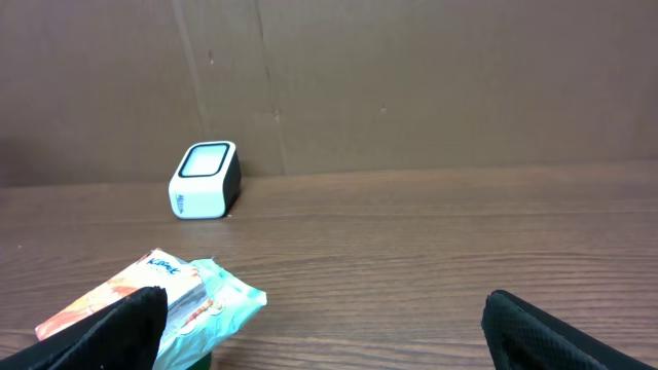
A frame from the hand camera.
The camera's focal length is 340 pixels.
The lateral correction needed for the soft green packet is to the left.
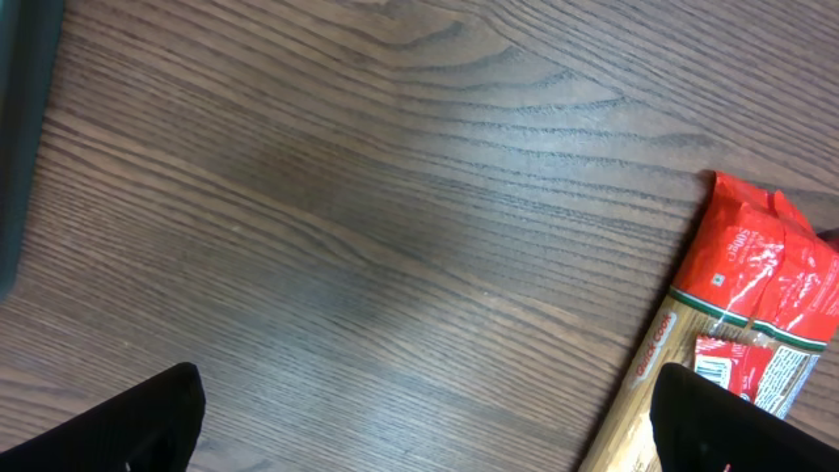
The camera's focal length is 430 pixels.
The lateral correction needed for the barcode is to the right.
